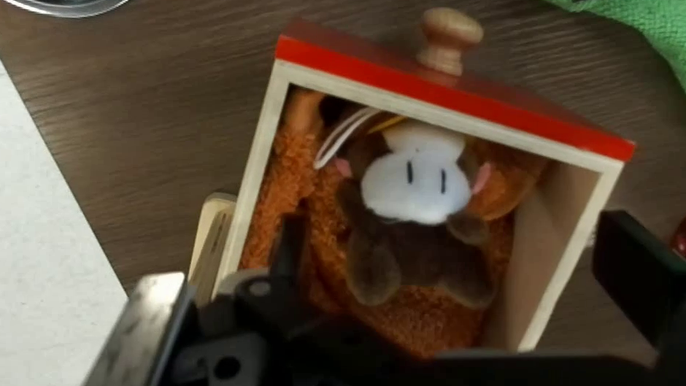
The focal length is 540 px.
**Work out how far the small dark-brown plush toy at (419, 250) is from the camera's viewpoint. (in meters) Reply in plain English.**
Its depth is about 0.171 m.

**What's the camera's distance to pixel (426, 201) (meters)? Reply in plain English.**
0.159 m.

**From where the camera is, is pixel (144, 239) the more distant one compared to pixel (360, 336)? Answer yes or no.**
Yes.

